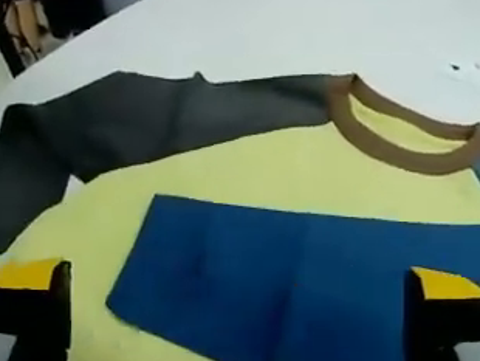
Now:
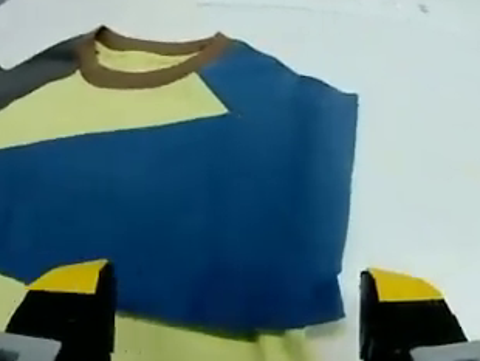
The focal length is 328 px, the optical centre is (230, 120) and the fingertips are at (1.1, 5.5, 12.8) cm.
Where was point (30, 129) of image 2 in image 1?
[276, 187]
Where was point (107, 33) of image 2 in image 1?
[361, 85]
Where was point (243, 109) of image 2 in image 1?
out of view
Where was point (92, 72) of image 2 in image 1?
[352, 131]
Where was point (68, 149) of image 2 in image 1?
[342, 234]
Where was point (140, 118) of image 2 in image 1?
[423, 211]
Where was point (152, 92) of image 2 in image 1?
[430, 179]
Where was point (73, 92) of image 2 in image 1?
[332, 151]
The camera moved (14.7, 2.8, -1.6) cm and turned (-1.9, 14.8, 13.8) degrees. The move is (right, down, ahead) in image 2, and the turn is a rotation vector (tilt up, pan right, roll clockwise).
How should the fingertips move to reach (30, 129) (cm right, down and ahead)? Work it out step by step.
Same point in image 1: (276, 187)
Lens distortion: too large to triangulate
Depth by eye ≈ 22.6 cm
Right of the camera ≈ -15.9 cm
Down from the camera ≈ 0.7 cm
Offset = (right, down, depth) - fingertips = (-15.9, 0.7, 22.6) - (1.1, 5.5, 12.8) = (-17.0, -4.8, 9.8) cm
Is that point where the fingertips would close? no
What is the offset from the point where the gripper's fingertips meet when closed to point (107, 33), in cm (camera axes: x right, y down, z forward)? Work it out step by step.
Same point in image 1: (361, 85)
Lens distortion: too large to triangulate
Depth by eye ≈ 29.9 cm
Right of the camera ≈ -12.1 cm
Down from the camera ≈ -8.6 cm
Offset = (right, down, depth) - fingertips = (-12.1, -8.6, 29.9) - (1.1, 5.5, 12.8) = (-13.2, -14.1, 17.1) cm
Is that point where the fingertips would close? no
